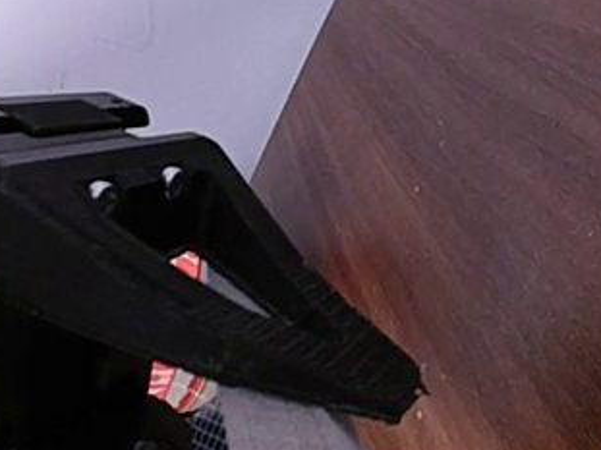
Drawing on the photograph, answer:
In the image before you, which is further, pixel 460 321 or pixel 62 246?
pixel 460 321

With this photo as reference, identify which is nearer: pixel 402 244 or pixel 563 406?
pixel 563 406

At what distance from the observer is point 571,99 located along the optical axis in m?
0.17

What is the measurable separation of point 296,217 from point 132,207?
0.718ft

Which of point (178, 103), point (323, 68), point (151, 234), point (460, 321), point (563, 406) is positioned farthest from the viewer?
point (178, 103)

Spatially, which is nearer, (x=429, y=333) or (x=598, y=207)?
(x=598, y=207)

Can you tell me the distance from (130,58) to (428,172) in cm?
29.2

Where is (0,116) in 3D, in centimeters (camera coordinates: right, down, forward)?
(-6.0, -2.0, 12.1)

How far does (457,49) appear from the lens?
23.7 cm

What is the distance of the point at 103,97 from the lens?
0.15 meters

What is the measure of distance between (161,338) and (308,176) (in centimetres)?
24.3

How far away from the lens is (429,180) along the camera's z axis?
0.23m

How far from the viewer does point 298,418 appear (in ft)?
0.33

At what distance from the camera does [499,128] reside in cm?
20.3

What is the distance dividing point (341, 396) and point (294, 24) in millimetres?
389

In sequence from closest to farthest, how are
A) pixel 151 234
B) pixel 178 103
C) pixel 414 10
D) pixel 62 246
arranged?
pixel 62 246 → pixel 151 234 → pixel 414 10 → pixel 178 103

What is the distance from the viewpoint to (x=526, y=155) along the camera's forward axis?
0.19 m

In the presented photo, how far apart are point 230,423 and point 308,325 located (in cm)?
3.1

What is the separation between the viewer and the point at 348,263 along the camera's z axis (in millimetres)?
278

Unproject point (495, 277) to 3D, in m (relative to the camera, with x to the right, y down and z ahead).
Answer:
(0.058, 0.016, 0.190)

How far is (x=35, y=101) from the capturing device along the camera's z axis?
0.442ft

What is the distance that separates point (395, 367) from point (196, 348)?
1.35 inches

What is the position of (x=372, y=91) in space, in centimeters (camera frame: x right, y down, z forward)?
(3.3, -6.1, 29.6)
